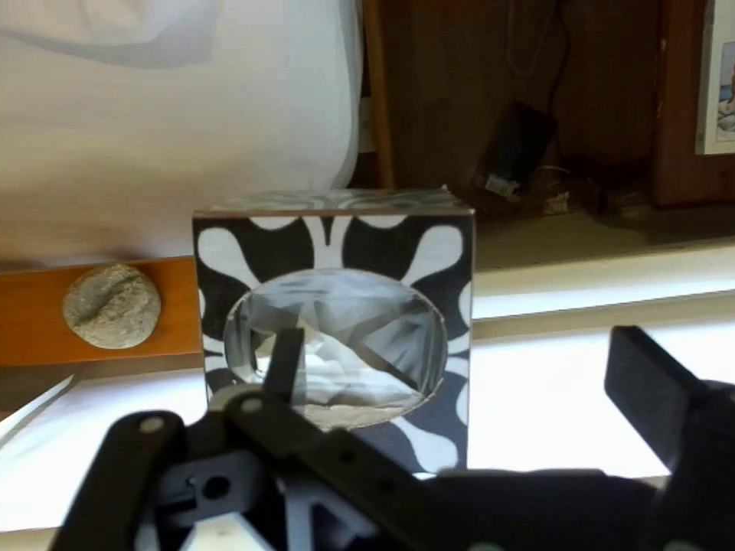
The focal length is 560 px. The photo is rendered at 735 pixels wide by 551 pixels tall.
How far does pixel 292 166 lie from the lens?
0.47 metres

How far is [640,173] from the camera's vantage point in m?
0.81

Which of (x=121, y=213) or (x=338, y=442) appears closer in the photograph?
(x=338, y=442)

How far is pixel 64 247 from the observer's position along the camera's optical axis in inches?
19.21

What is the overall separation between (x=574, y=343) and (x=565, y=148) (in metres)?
0.82

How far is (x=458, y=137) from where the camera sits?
1.22m

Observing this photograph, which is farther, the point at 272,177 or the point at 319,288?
the point at 272,177

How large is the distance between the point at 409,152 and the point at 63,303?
96.4cm

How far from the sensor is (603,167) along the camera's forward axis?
1121 mm

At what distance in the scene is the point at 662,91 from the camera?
700 millimetres

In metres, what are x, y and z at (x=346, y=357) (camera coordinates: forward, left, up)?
(0.227, 0.009, -0.033)

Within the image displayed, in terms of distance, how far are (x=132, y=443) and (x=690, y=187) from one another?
2.535ft

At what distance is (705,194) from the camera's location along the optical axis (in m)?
0.71

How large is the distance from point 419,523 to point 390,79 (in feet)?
3.98

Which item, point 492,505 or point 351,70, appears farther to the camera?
point 351,70

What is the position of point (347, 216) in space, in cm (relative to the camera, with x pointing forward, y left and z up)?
(21.1, 0.7, 2.2)

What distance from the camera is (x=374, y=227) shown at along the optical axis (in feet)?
0.69

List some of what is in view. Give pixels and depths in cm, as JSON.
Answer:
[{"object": "box", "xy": [336, 240], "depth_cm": 21.4}]
